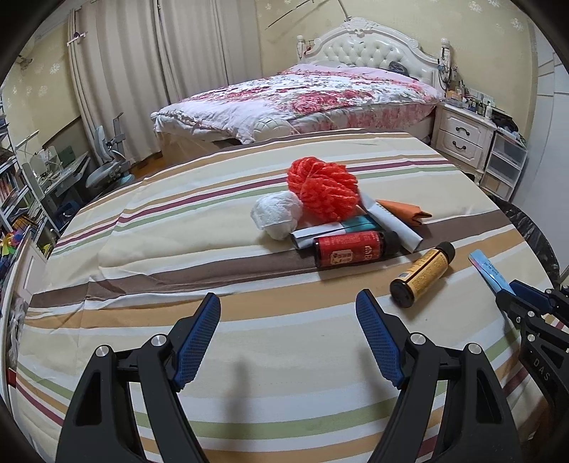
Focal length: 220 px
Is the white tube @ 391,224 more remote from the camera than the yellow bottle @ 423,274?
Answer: Yes.
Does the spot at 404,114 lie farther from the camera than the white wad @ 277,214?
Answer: Yes.
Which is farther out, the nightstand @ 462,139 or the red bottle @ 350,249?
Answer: nightstand
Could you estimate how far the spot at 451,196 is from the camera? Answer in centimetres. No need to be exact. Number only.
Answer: 22
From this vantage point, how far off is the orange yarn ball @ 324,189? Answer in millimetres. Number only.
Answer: 189
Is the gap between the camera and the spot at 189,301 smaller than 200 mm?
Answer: Yes.
